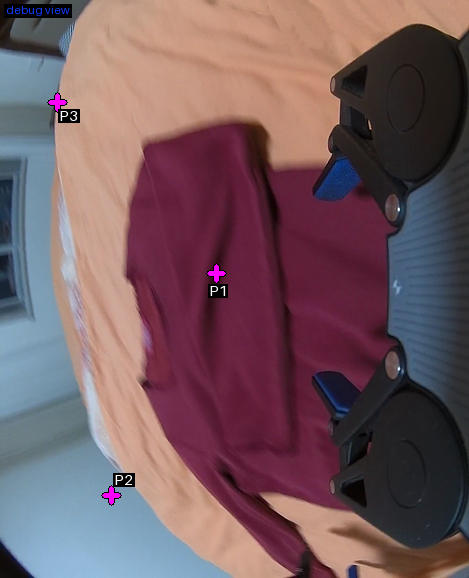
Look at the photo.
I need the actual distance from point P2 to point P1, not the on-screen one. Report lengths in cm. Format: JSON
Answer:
{"estimate_cm": 227.0}
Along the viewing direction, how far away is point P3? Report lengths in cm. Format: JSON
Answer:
{"estimate_cm": 36.4}
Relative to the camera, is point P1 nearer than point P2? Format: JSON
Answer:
{"estimate": true}
